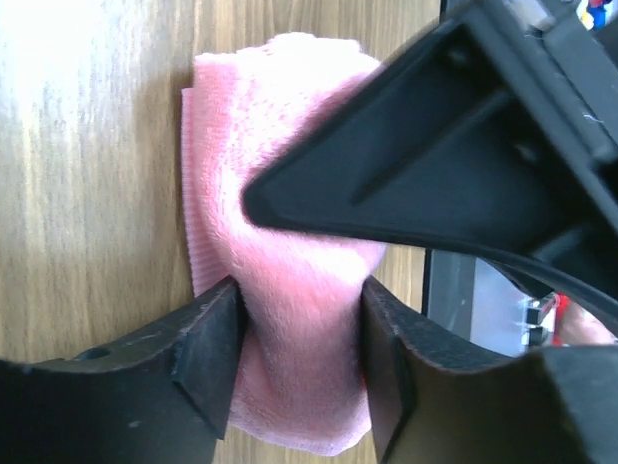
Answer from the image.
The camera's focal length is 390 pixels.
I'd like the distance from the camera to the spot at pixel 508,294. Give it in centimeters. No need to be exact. About 62cm
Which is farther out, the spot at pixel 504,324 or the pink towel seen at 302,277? The spot at pixel 504,324
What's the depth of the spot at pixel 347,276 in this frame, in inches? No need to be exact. About 5in
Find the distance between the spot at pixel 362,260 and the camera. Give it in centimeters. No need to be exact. About 13cm
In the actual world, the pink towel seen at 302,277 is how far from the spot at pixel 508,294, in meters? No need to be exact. About 0.60m
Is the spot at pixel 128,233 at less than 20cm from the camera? Yes
